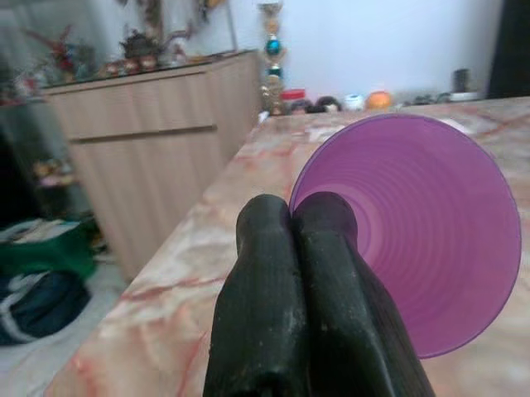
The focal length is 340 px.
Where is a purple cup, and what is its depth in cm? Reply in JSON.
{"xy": [414, 232], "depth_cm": 14.2}
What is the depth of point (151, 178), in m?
1.114
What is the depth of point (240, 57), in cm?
115.0
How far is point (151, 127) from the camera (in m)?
1.029
